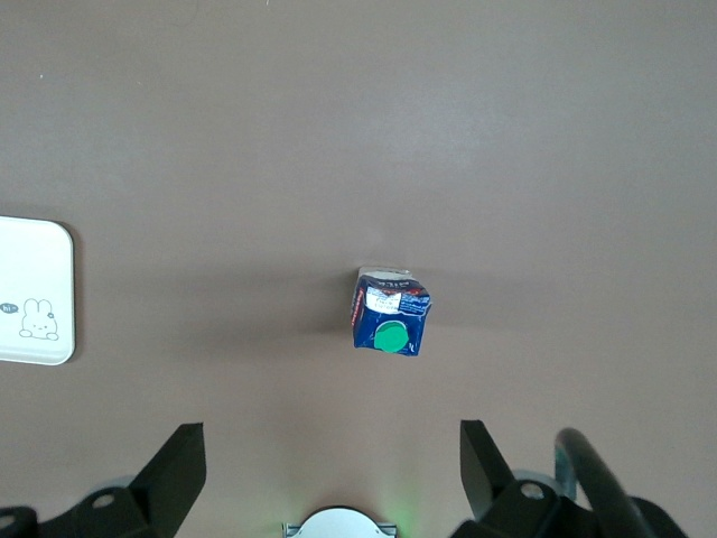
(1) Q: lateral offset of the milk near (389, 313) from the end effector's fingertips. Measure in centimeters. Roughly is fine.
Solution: 4 cm to the right.
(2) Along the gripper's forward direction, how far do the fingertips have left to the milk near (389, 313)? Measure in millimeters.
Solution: About 265 mm.
